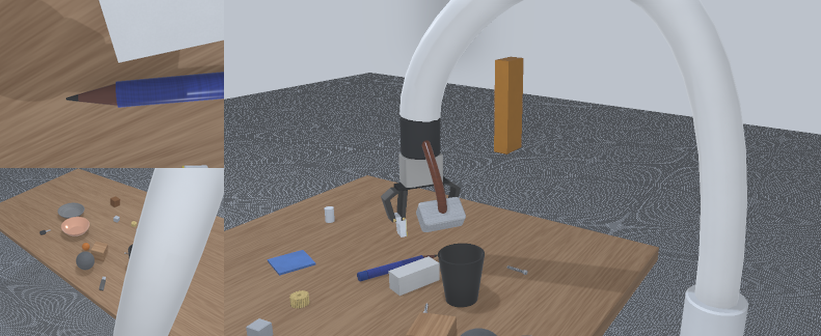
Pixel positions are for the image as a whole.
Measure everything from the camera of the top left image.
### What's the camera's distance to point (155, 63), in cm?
14

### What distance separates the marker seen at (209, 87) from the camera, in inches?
5

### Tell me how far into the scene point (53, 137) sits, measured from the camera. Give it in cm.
18

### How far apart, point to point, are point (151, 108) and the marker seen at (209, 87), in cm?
4

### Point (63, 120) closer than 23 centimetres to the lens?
yep

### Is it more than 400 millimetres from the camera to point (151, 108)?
nope

